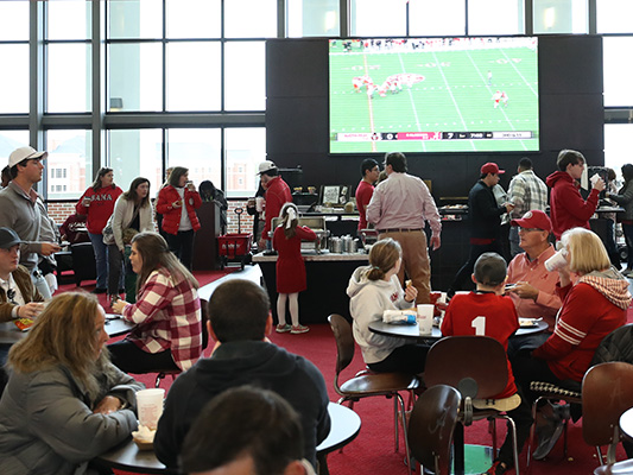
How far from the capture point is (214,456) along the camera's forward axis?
1.33 meters

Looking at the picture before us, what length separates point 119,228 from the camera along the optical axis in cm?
890

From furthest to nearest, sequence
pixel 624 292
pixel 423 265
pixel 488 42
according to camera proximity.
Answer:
pixel 488 42 → pixel 423 265 → pixel 624 292

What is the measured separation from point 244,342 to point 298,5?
1396 cm

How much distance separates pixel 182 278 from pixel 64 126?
12.5m

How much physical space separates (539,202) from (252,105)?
7879mm

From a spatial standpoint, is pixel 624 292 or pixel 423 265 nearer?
pixel 624 292

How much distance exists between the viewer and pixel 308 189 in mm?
12416

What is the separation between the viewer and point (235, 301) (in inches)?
88.7

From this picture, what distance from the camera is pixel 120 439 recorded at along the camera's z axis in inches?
103

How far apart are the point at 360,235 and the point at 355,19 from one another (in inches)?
261

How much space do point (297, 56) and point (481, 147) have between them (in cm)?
305

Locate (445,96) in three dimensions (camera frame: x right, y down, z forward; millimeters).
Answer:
(1941, -2117, 12480)

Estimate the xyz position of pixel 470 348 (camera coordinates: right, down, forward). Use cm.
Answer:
(68, 49, 363)

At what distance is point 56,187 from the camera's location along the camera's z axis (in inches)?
633

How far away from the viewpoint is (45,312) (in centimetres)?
281

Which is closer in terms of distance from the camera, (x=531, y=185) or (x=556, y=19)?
(x=531, y=185)

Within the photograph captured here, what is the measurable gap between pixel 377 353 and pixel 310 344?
2833 mm

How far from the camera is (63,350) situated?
8.96ft

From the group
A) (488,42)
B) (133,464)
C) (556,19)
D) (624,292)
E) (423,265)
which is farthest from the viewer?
(556,19)

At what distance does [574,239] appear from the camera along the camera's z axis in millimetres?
3999

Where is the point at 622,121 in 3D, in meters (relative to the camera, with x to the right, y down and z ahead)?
(5.51, -2.09, 14.61)
